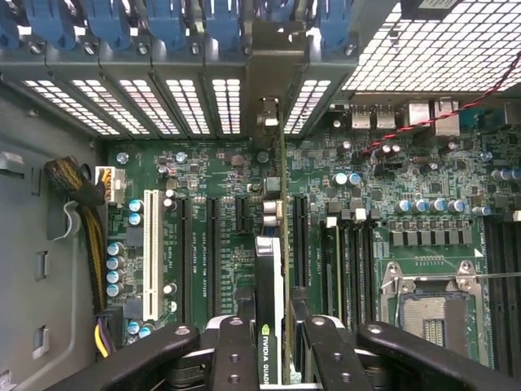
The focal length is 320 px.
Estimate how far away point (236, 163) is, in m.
0.23
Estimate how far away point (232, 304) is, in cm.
22.2
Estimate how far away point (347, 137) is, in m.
0.23
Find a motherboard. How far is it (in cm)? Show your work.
Position in the image: (387, 240)
Endpoints: (108, 235), (486, 238)
Apparent span = √((486 − 108)² + (238 − 235)²) = 378 px
Real span ≈ 27.4 cm
Depth = focal length × real span / apparent span = 320 × 27.4 / 378 = 23.2 cm
